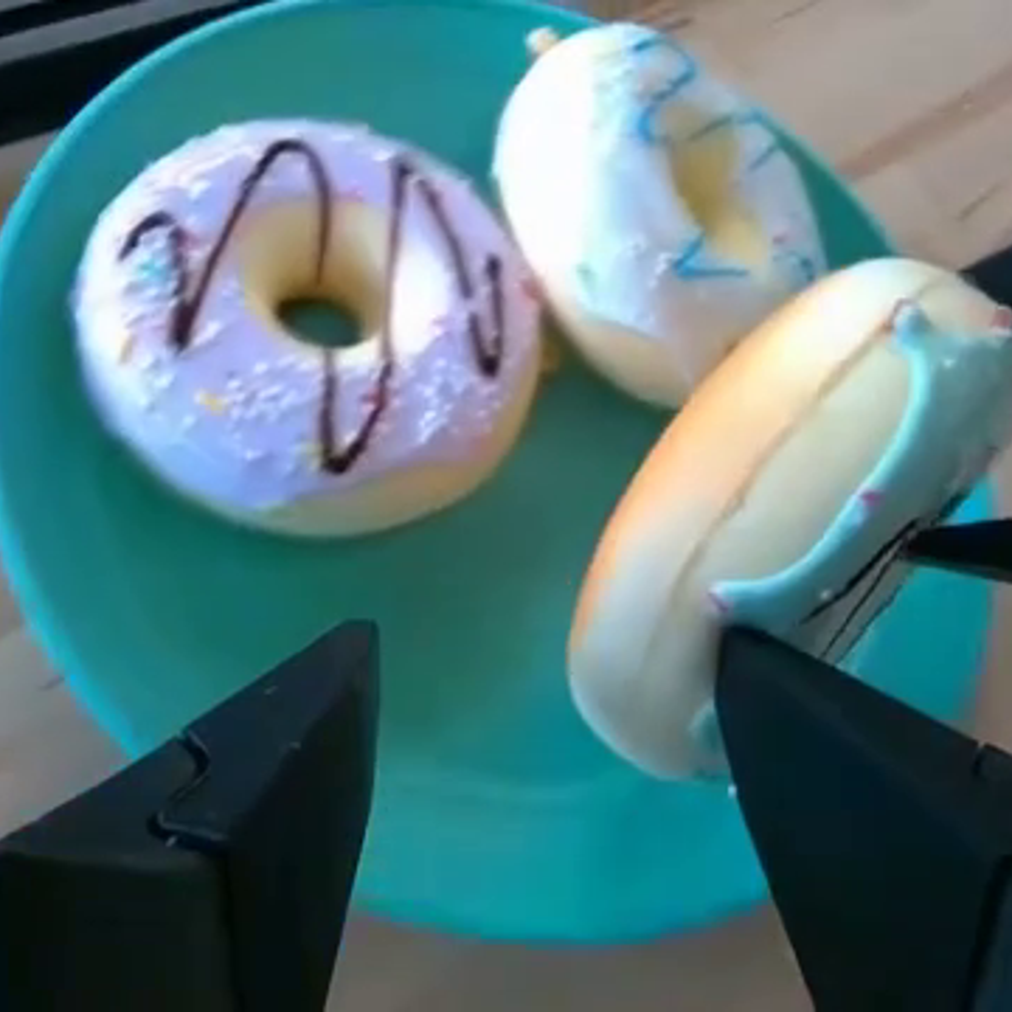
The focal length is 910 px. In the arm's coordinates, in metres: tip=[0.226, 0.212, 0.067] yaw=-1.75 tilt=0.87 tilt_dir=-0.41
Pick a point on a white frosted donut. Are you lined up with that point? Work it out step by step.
White frosted donut: at (664, 203)
Spot straight below the gripper: (555, 687)
Gap right in the picture ≈ 0.026 m
Gap up in the picture ≈ 0.094 m
Picture right, in the arm's axes = (cos(yaw), sin(yaw)) = (cos(-1.75), sin(-1.75)) = (-0.178, -0.984)
Picture up, in the arm's axes = (-sin(yaw), cos(yaw)) = (0.984, -0.178)
Move = gap right × picture right + gap up × picture up = 0.026 × (-0.178, -0.984) + 0.094 × (0.984, -0.178) = (0.088, -0.042) m
Goal = tip + move = (0.226, 0.212) + (0.088, -0.042) = (0.314, 0.170) m
Distance to move = √(0.088² + (-0.042)²) = 0.098 m
Lined up (within 0.02 m)? 0.098 ≥ 0.02, so no
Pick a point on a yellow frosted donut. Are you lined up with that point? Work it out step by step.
Yellow frosted donut: at (791, 513)
Spot straight below the gripper: (555, 687)
Gap right in the picture ≈ 0.019 m
Gap up in the picture ≈ 0.013 m
Picture right, in the arm's axes = (cos(yaw), sin(yaw)) = (cos(-1.75), sin(-1.75)) = (-0.178, -0.984)
Picture up, in the arm's axes = (-sin(yaw), cos(yaw)) = (0.984, -0.178)
Move = gap right × picture right + gap up × picture up = 0.019 × (-0.178, -0.984) + 0.013 × (0.984, -0.178) = (0.009, -0.021) m
Goal = tip + move = (0.226, 0.212) + (0.009, -0.021) = (0.235, 0.191) m
Distance to move = √(0.009² + (-0.021)²) = 0.023 m
Lined up (within 0.02 m)? 0.023 ≥ 0.02, so no
